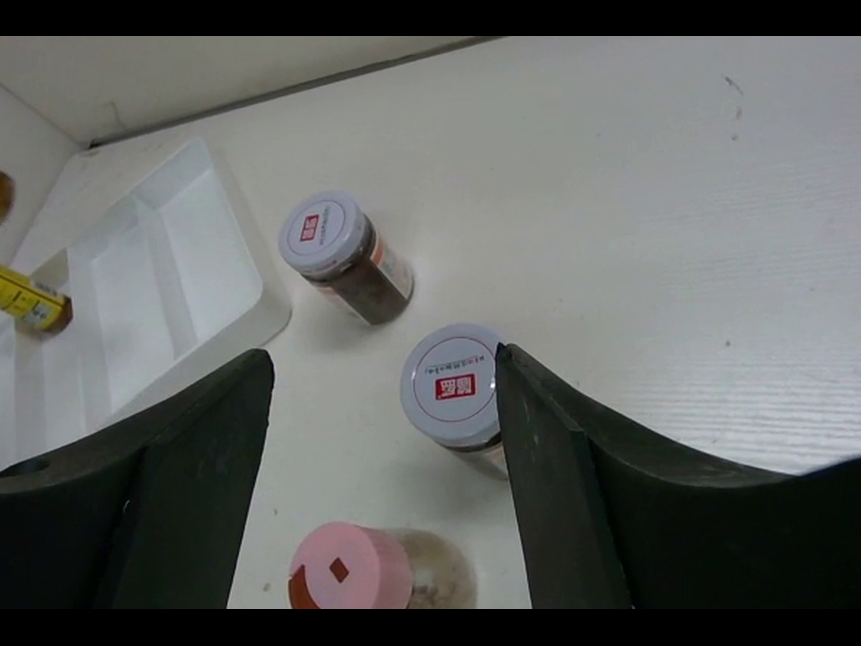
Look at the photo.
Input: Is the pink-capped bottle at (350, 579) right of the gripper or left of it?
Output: left
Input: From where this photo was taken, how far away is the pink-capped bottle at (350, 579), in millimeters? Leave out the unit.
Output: 240
